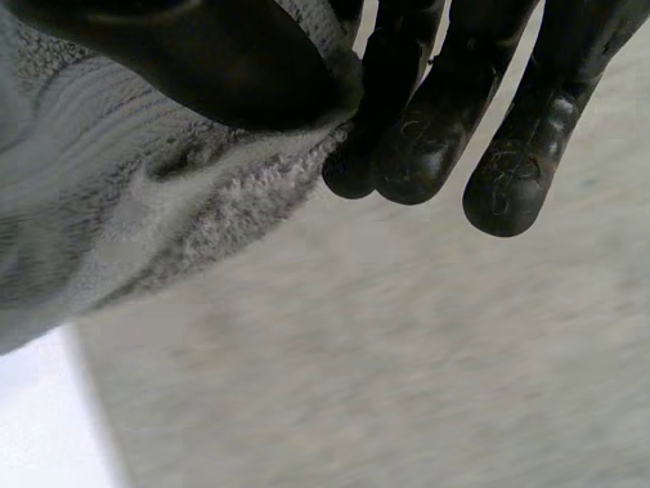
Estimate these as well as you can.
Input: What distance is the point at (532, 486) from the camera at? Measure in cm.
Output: About 56.1 centimetres.
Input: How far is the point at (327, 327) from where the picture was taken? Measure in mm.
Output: 558 millimetres.
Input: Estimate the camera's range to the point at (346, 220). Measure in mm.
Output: Somewhere near 551 millimetres.
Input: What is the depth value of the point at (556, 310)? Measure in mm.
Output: About 552 millimetres from the camera.
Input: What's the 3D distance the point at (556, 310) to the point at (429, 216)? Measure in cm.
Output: Straight line: 17.6 centimetres.
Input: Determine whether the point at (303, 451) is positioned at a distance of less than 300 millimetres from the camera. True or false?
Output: false
